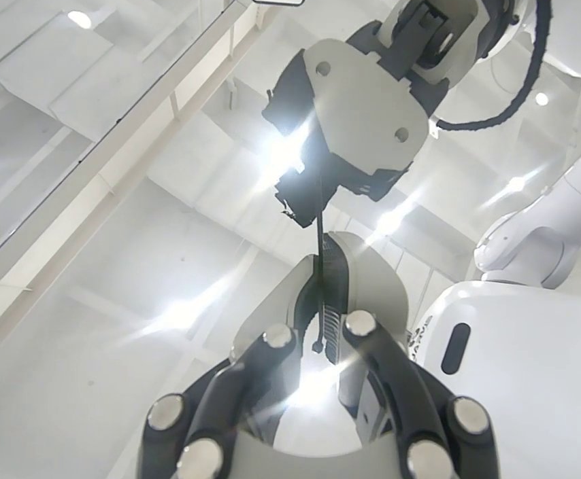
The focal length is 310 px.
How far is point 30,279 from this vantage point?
4.411 meters

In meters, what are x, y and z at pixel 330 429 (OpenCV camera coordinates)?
(0.624, 2.894, 4.438)

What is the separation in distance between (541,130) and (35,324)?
822.5 cm

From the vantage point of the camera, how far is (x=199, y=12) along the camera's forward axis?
5199mm

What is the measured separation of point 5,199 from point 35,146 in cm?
82.0

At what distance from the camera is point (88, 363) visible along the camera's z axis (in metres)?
4.427

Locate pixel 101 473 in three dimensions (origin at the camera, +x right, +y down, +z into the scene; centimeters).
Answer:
(-246.4, 310.8, 417.6)

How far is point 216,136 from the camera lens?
571.2cm

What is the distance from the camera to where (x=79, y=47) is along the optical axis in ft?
15.649

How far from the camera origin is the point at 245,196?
5630 mm

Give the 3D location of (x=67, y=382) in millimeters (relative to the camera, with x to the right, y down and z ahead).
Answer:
(-2941, 1929, 4311)

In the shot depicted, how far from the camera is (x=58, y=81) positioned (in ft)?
15.287

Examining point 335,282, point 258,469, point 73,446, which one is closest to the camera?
point 258,469

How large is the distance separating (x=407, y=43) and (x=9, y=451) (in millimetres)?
5859

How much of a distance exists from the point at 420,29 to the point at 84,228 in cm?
544.2

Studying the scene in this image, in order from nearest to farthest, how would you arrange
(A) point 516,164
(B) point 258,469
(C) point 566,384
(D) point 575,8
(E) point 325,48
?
(B) point 258,469 → (E) point 325,48 → (D) point 575,8 → (C) point 566,384 → (A) point 516,164

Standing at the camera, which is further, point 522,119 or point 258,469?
point 522,119

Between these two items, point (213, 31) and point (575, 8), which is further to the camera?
point (213, 31)

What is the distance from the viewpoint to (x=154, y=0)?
4.982 metres

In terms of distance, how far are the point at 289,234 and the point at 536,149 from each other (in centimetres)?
453.5

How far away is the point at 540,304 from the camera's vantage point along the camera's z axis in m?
0.313

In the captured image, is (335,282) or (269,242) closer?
(335,282)

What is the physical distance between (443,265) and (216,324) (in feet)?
13.361
